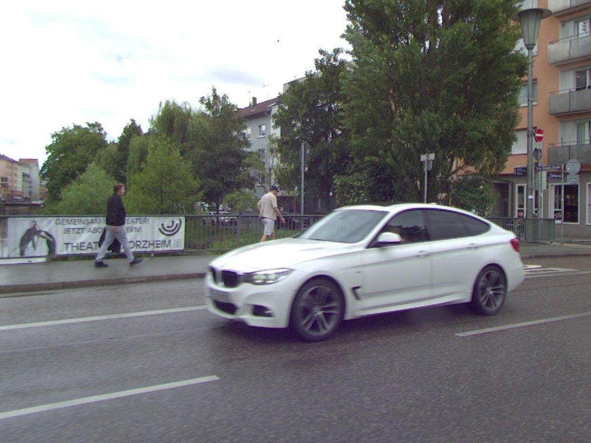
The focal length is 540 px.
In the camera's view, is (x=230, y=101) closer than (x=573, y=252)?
No

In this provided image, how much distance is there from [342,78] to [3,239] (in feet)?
63.9

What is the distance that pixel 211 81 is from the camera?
46.4 m

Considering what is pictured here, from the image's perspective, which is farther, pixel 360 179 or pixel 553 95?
pixel 553 95

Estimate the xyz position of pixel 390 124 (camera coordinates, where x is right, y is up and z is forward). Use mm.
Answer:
(4617, 4617, 26277)

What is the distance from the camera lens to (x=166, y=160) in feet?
122

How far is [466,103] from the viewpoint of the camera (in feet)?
91.0

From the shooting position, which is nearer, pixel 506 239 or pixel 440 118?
pixel 506 239

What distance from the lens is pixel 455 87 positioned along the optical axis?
24.2 metres

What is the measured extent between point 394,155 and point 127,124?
50910 mm

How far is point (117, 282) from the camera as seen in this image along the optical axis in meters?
9.79

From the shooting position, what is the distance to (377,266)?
251 inches

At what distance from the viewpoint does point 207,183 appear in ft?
146

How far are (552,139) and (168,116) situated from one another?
34.9 m

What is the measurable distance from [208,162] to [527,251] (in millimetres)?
39356

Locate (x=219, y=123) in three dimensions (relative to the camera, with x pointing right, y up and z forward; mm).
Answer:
(-6792, 8463, 47410)

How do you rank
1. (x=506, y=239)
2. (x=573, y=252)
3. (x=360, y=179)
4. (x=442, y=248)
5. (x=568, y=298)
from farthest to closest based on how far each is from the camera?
(x=360, y=179)
(x=573, y=252)
(x=568, y=298)
(x=506, y=239)
(x=442, y=248)

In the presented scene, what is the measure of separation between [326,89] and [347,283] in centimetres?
2741

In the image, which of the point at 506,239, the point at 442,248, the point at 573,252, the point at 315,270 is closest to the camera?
the point at 315,270

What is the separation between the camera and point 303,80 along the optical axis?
32.7 m

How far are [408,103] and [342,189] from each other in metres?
5.42

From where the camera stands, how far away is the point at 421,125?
23467 millimetres

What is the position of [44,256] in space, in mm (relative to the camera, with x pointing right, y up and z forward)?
(-5506, -736, 11621)
